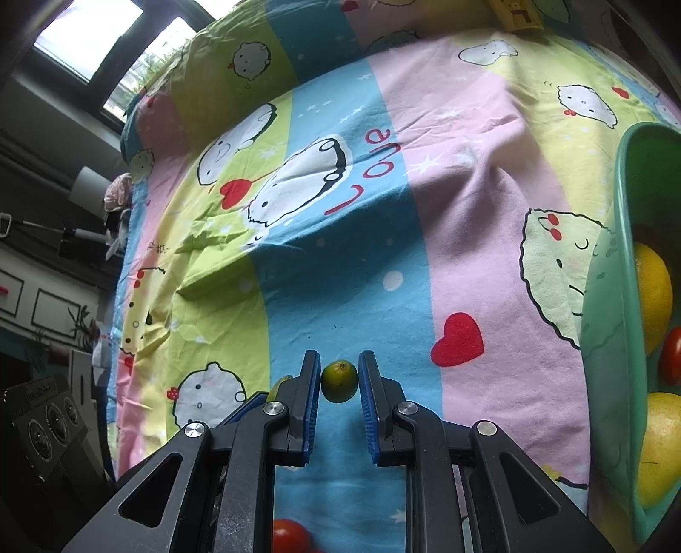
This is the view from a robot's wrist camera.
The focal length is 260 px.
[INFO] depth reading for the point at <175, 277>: 0.26 m
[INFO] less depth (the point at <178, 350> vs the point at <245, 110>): the point at <178, 350>
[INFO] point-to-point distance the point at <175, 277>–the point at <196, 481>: 0.26 m
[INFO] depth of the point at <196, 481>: 0.05 m
